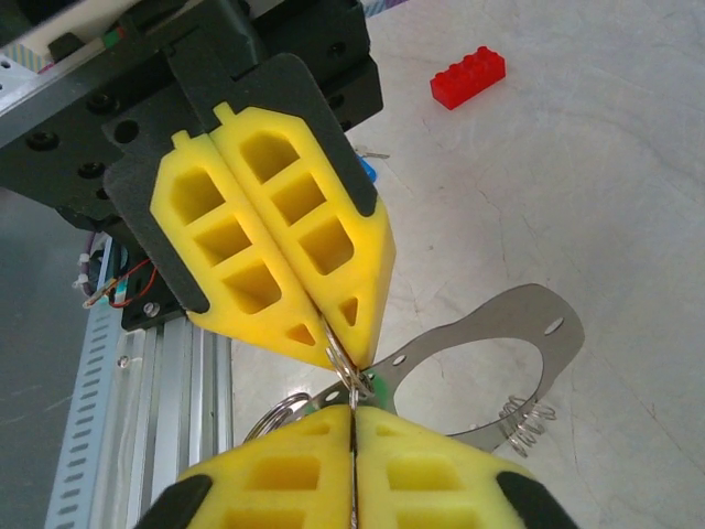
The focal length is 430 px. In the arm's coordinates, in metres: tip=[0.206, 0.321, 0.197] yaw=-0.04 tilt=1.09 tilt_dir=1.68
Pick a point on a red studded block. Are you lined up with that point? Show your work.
Red studded block: at (480, 68)
Where the gripper would land if lowered vertically: (446, 512)
Gap right in the picture ≈ 0.081 m
Gap up in the picture ≈ 0.354 m
Picture right, in the arm's axes = (cos(yaw), sin(yaw)) = (cos(-0.04), sin(-0.04)) = (0.999, -0.040)
Picture up, in the arm's axes = (-sin(yaw), cos(yaw)) = (0.040, 0.999)
Move = gap right × picture right + gap up × picture up = 0.081 × (0.999, -0.040) + 0.354 × (0.040, 0.999) = (0.095, 0.350) m
Target = tip + move = (0.206, 0.321) + (0.095, 0.350) = (0.301, 0.671) m
Distance to move = √(0.095² + 0.350²) = 0.363 m
Lined up (within 0.02 m)? 0.363 ≥ 0.02, so no
